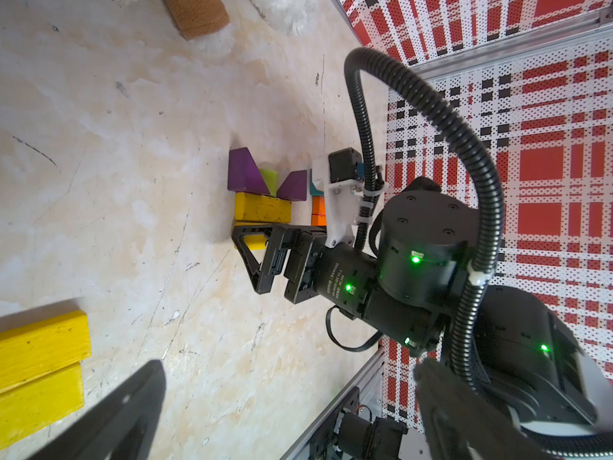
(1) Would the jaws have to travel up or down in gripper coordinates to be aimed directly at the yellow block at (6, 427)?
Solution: down
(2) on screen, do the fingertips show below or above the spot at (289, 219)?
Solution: below
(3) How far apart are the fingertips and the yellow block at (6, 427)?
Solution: 188 mm
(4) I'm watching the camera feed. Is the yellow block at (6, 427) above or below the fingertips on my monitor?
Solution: below
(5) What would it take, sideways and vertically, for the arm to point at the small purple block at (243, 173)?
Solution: 48 mm to the left and 12 mm up
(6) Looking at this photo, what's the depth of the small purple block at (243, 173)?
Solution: 274 mm
